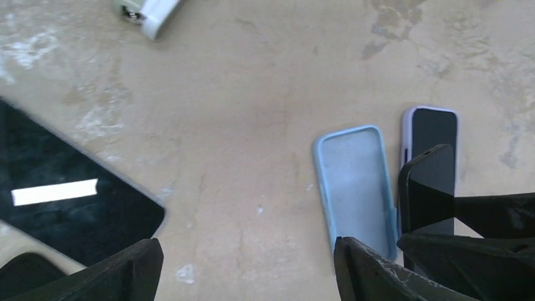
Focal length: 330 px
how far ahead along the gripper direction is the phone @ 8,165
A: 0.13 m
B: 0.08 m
B
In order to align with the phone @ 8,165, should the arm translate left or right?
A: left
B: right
A
